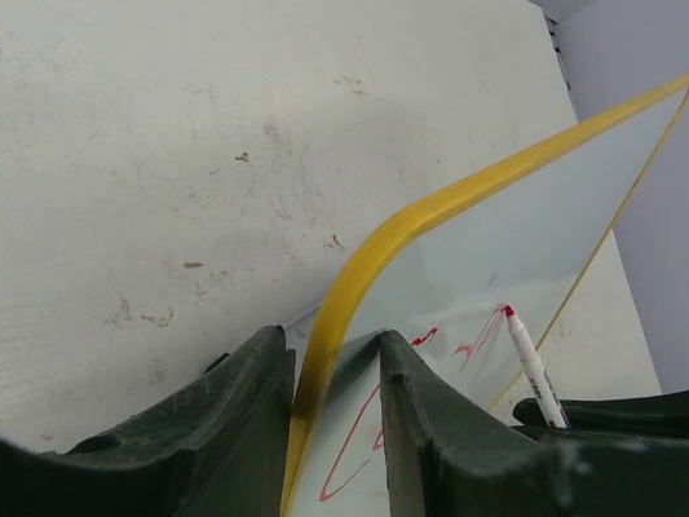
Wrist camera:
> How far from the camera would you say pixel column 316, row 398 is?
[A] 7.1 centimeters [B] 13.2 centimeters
B
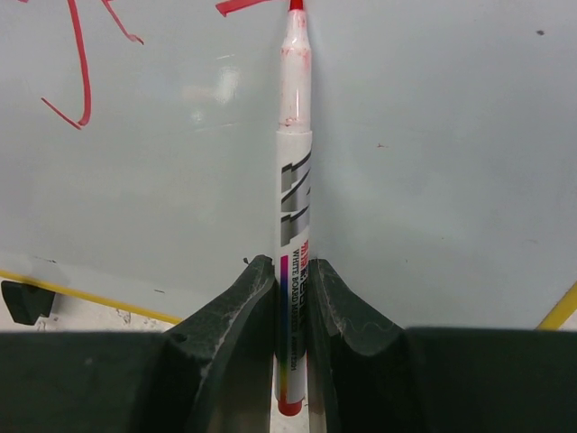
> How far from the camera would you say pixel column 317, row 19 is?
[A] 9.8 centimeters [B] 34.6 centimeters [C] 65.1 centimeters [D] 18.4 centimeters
A
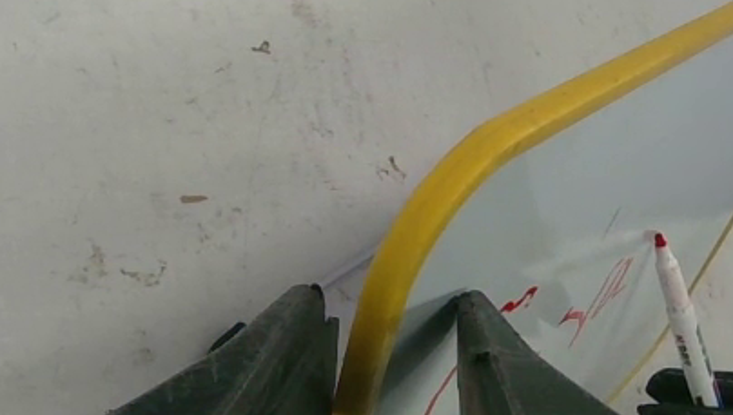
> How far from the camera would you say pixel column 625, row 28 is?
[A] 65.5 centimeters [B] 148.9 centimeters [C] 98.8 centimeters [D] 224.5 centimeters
A
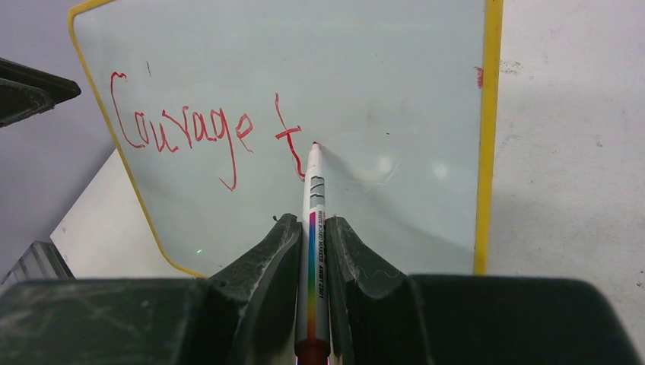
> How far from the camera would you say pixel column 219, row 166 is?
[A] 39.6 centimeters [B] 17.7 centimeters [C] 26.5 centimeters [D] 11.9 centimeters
C
